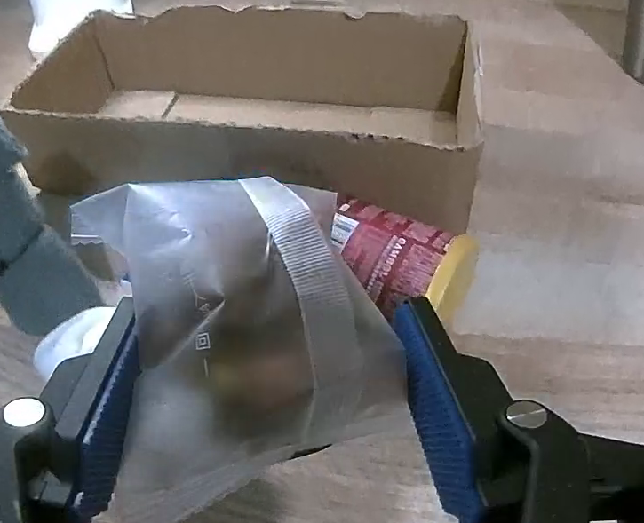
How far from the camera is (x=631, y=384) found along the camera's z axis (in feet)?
0.698

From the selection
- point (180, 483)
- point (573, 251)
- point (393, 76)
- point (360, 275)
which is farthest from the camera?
point (393, 76)

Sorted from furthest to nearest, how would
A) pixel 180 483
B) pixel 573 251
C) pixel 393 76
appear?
pixel 393 76 > pixel 573 251 > pixel 180 483

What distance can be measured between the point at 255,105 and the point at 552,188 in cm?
19.8

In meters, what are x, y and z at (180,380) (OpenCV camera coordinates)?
(-0.026, 0.023, 0.099)

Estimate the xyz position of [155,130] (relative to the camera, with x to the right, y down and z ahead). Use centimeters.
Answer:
(-7.7, -6.0, 24.2)

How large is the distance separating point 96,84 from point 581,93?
348 mm

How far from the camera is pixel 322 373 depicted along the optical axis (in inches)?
4.13

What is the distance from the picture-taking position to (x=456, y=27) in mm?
290

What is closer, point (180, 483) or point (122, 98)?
point (180, 483)

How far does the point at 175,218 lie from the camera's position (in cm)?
10.7

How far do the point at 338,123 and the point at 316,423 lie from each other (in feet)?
0.850

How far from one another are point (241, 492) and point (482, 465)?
0.149 m

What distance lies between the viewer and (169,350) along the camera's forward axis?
9.9 cm

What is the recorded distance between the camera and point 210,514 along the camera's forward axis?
0.635 ft

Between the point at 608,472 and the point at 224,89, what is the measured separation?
0.338 metres

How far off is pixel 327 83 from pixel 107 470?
0.299 metres

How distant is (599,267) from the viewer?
254mm

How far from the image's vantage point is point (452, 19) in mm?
287

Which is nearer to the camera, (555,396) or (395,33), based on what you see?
(555,396)

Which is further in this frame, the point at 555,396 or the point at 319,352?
the point at 555,396

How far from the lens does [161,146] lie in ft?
0.822

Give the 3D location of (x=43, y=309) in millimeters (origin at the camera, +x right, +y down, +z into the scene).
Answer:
(-119, 24, 217)
